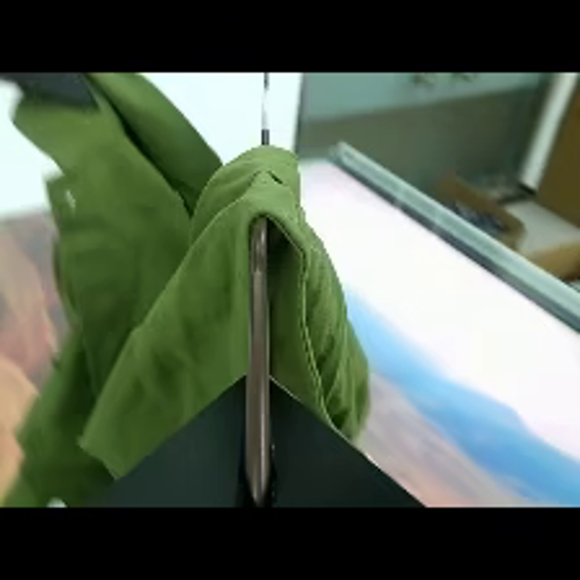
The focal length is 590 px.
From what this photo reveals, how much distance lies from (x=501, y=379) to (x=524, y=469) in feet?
0.508

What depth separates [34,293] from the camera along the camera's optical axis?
0.872 meters

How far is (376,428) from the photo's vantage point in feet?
2.416

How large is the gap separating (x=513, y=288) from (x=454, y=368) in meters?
0.265

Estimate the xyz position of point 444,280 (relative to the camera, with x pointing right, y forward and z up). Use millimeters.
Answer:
(326, 1008, 68)

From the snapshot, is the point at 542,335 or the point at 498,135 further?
the point at 498,135

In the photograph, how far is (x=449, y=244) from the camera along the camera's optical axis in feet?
3.626

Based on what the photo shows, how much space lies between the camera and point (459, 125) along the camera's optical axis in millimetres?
2358

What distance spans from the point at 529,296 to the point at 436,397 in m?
0.331

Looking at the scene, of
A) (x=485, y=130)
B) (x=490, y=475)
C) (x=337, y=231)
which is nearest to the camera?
(x=490, y=475)

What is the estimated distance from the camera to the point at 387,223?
1.143 meters

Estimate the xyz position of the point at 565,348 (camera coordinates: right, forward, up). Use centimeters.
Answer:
(46.9, 89.1, -4.1)

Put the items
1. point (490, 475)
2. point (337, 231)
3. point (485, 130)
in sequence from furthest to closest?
point (485, 130) → point (337, 231) → point (490, 475)

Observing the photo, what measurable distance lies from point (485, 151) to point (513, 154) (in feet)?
0.708

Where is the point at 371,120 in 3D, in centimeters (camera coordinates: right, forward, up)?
(42.5, 210.6, 71.0)

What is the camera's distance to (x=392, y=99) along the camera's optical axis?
6.901 ft

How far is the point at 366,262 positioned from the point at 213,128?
47.7 centimetres

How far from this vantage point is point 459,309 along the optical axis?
0.947 m

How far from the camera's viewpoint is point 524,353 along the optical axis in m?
0.876

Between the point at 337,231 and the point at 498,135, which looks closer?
the point at 337,231

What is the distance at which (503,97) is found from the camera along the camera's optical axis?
7.855 feet

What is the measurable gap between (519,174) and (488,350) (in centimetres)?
218.0

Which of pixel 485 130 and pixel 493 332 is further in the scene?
pixel 485 130
